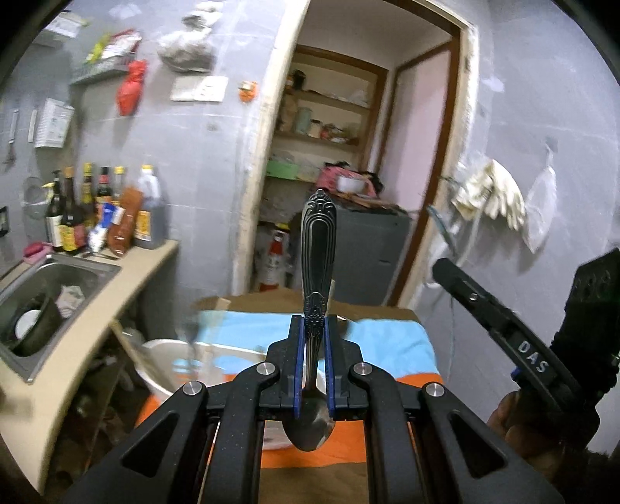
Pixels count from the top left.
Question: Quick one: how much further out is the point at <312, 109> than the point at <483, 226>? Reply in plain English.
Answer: The gap is 1001 millimeters.

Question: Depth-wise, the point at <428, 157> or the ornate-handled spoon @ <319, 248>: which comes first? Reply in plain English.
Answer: Pretty sure it's the ornate-handled spoon @ <319, 248>.

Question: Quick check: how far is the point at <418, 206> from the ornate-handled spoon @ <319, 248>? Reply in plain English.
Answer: I'd say 1291 millimeters.

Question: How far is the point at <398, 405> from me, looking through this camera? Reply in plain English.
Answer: It's 58 millimeters away.

